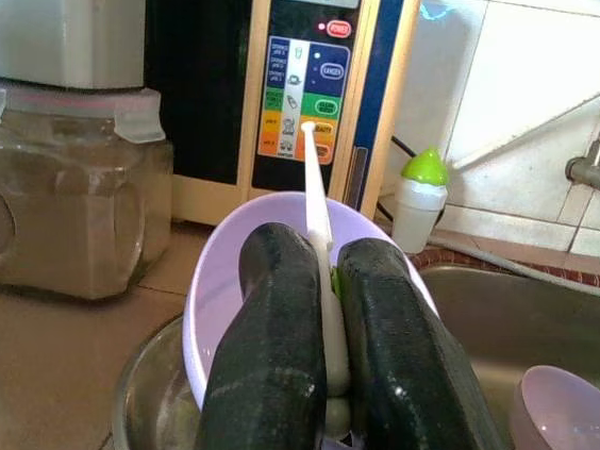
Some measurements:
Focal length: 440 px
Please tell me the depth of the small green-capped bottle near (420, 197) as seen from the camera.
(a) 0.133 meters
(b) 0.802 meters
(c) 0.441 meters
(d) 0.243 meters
c
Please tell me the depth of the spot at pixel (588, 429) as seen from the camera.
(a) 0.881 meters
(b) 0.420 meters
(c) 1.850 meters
b
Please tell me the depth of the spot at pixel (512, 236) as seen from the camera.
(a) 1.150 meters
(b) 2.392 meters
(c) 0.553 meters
c
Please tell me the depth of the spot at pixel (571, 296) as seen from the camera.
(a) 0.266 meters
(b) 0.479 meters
b
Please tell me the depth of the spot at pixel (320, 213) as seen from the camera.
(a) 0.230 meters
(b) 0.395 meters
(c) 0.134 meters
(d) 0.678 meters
c
